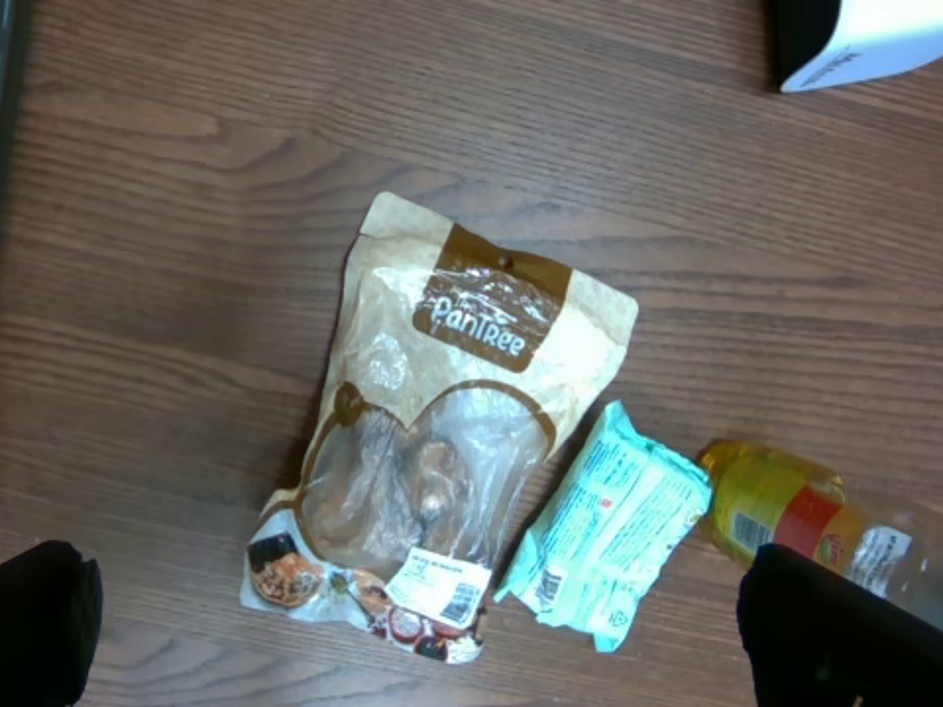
**Question:** With sorted(objs, key=lambda o: o.x), would the teal packet at (627, 503) appear before or after a detection at the image's centre column?
**Answer:** after

**Question:** Suppose a robot labels objects in order along a horizontal pass, and the white barcode scanner gets a later label than the teal packet at (627, 503). Did it start at the right or left?
**Answer:** left

**Question:** In the unaltered camera image, is the white barcode scanner to the right or left of the gripper?
**Answer:** right

**Question:** If the items were listed from top to bottom as they appear in the image, would the teal packet at (627, 503) come before the white barcode scanner?
**Answer:** no

